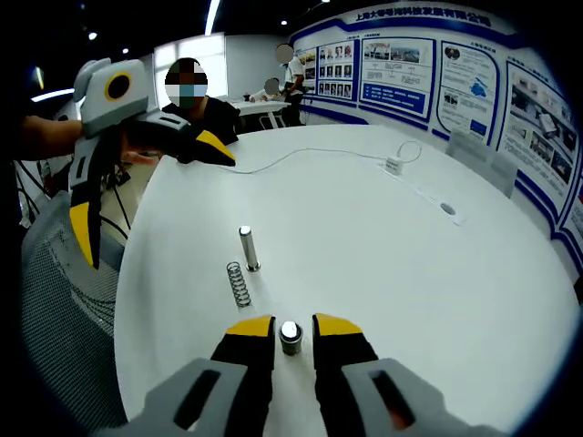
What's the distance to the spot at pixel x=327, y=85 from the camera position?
271.1 centimetres.

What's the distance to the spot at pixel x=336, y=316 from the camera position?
16.9 centimetres.

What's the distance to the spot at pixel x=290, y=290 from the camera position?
19.2 centimetres.

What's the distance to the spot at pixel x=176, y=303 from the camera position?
17.0 centimetres.

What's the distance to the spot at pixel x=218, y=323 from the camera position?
16.0 centimetres.

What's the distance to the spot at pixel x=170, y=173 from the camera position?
43.7 centimetres.

